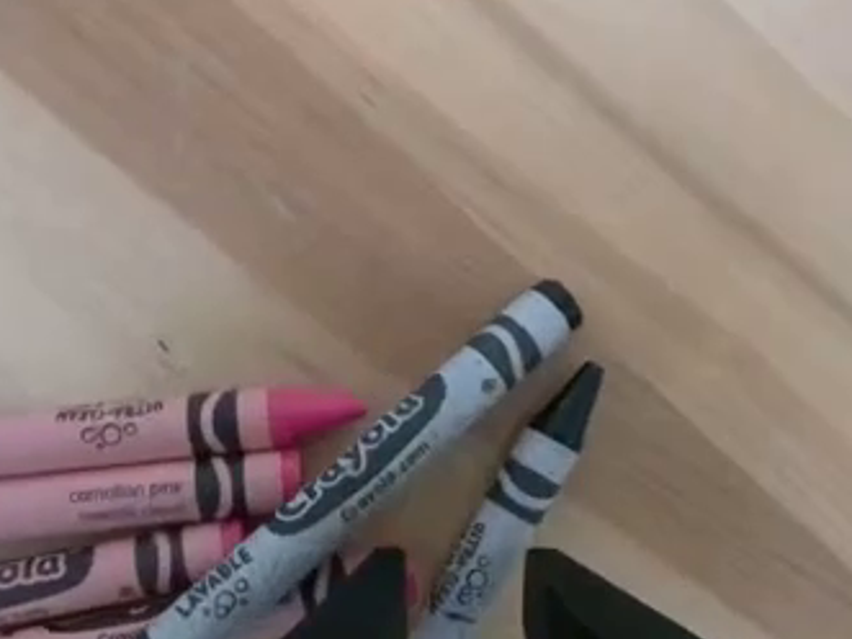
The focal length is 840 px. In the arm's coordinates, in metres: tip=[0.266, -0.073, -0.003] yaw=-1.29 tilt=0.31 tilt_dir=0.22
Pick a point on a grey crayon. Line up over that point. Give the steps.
Grey crayon: at (482, 565)
Going straight down, the gripper lands at: (469, 570)
Error right in the image ≈ 0.002 m
Error up in the image ≈ 0.000 m
Image right, in the arm's axes = (cos(yaw), sin(yaw)) = (cos(-1.29), sin(-1.29)) = (0.277, -0.961)
Image up, in the arm's axes = (-sin(yaw), cos(yaw)) = (0.961, 0.277)
Move = error right × image right + error up × image up = 0.002 × (0.277, -0.961) + 0.000 × (0.961, 0.277) = (0.001, -0.002) m
Goal = tip + move = (0.266, -0.073) + (0.001, -0.002) = (0.267, -0.075) m
Distance to move = √(0.001² + (-0.002)²) = 0.002 m
Already lined up (within 0.02 m)? 0.002 < 0.02, so yes
